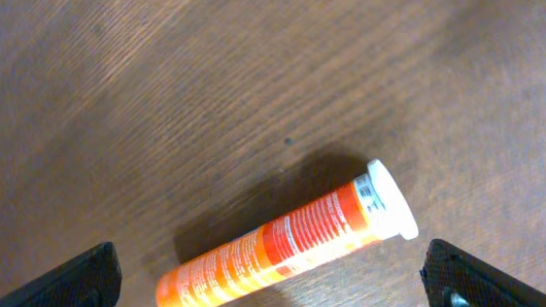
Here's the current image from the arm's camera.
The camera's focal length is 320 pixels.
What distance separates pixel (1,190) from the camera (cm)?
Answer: 23.9 centimetres
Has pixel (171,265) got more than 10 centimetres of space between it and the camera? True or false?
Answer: true
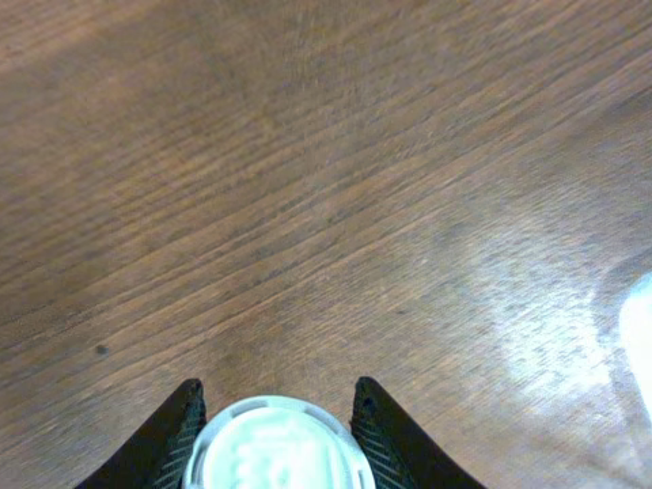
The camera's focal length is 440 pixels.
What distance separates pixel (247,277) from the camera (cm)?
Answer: 15.3 centimetres
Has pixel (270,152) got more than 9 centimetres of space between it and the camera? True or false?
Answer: true
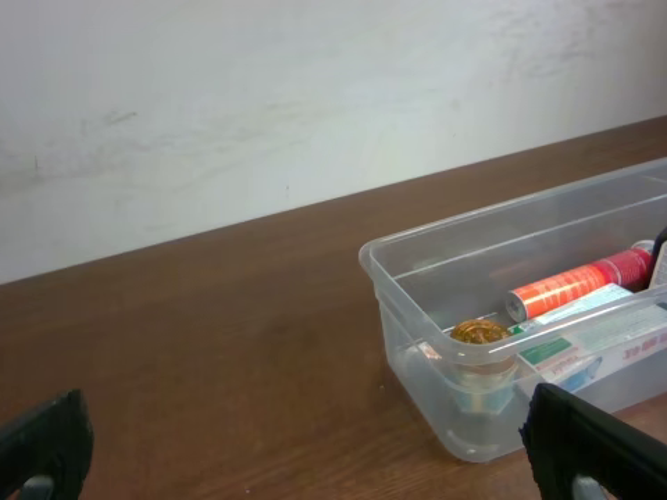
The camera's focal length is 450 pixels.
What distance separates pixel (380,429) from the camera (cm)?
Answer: 30.0 centimetres
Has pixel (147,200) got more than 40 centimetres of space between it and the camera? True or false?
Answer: true
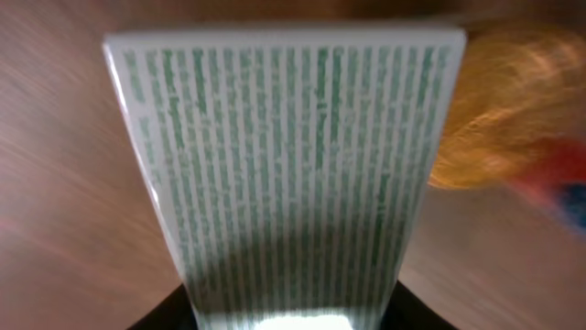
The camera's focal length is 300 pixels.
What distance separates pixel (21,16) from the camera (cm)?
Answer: 10.2 centimetres
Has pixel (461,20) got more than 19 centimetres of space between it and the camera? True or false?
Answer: false
